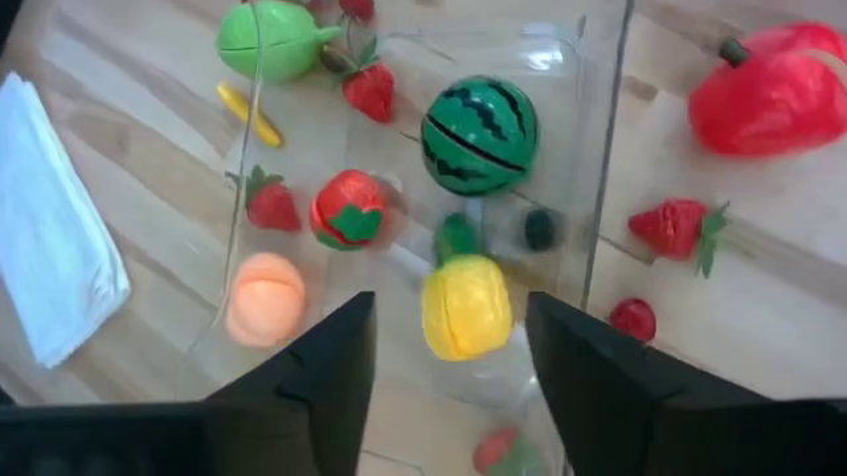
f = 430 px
* **farther from viewpoint the tupperware vs the red pepper:** the tupperware
* **width (the yellow fruit):** 1.9 inches
* **the watermelon width, estimated:** 2.2 inches
* **depth to the yellow fruit:** 8.5 inches
